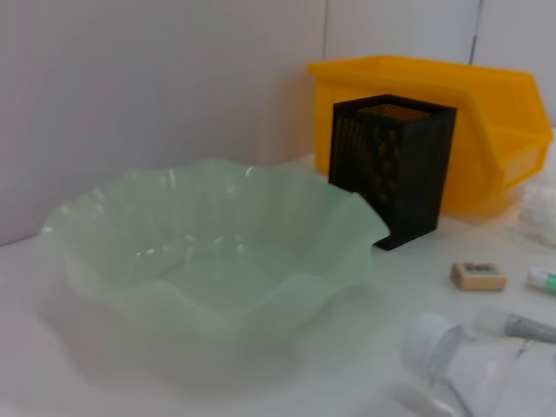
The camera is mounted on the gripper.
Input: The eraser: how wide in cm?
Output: 2.1
